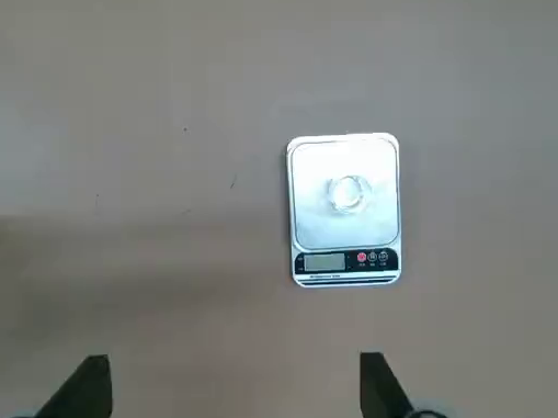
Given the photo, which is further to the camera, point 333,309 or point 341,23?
point 333,309

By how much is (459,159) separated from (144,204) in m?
0.437

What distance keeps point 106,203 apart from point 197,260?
5.97 inches

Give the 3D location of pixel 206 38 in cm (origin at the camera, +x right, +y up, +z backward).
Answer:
(-9.8, 22.9, -56.6)

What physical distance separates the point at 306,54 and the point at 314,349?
0.409 meters

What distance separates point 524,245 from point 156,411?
57.3 centimetres

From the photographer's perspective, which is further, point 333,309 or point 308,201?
point 333,309

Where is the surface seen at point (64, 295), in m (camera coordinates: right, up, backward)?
(-0.312, -0.126, -0.601)

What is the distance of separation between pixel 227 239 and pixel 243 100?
0.633 ft

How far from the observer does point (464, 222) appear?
588 mm

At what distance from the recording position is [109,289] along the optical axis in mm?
600

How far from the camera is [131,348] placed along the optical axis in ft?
1.993

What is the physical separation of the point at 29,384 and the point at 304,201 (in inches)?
19.27

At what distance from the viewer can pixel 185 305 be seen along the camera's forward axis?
1.974ft

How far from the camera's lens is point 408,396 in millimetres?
610

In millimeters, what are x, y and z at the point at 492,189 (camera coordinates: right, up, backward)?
(289, 27, -583)

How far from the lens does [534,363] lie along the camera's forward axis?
1.985 feet

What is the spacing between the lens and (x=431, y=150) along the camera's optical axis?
1.900ft

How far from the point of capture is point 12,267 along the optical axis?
59.8 centimetres

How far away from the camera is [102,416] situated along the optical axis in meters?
0.139
